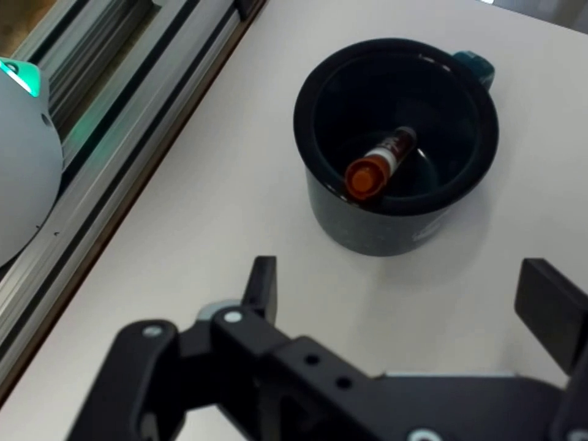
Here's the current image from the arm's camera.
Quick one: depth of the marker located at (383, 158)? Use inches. 8.4 in
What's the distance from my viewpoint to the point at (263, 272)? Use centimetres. 14.2 cm
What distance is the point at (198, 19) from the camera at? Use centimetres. 32.9 cm
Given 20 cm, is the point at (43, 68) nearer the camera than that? no
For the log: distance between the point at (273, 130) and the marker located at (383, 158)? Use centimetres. 14.2 cm
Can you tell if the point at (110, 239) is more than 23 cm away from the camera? yes
